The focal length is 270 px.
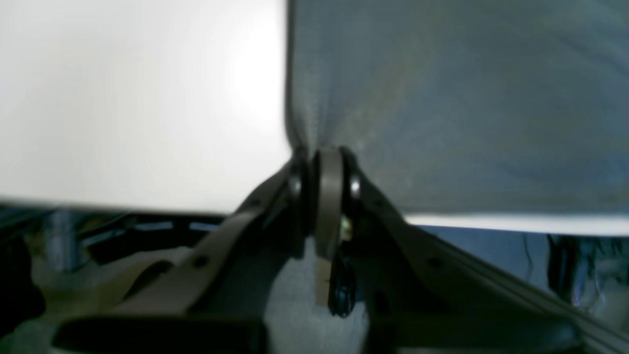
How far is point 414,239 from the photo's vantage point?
73 millimetres

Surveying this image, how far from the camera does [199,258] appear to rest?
65 mm

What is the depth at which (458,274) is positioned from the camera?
0.061 metres

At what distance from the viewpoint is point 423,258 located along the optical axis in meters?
0.066

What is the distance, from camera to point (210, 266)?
0.062 metres

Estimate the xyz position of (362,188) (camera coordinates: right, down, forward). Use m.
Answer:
(0.015, 0.003, 0.096)

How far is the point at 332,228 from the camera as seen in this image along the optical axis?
0.099 meters

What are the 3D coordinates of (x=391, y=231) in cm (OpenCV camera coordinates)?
(2.0, 1.5, 7.5)

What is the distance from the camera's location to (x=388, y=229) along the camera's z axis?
76 millimetres

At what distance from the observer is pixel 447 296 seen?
5.5 centimetres

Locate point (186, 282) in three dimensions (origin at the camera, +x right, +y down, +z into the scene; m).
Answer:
(-0.029, 0.022, 0.057)

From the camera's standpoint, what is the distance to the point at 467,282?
0.193 ft
